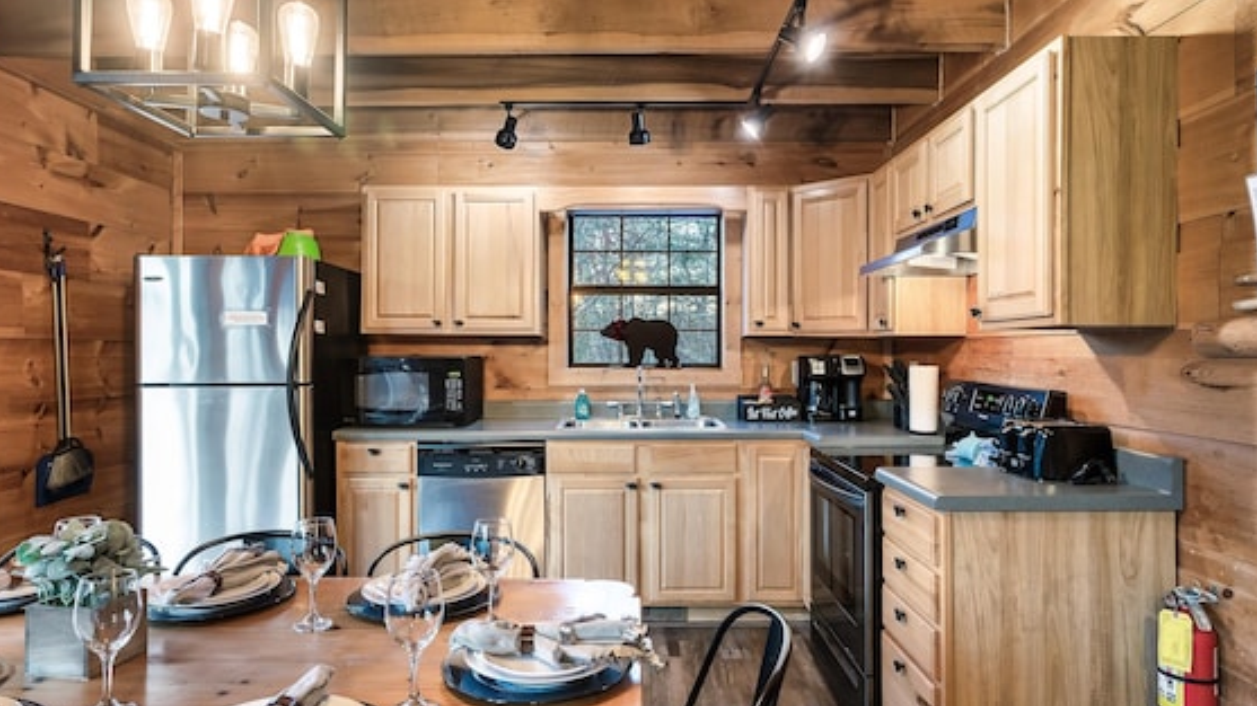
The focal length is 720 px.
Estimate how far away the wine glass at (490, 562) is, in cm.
145.3
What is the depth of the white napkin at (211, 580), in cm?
159.4
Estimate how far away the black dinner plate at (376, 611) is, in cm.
152.2
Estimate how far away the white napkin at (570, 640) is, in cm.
122.2
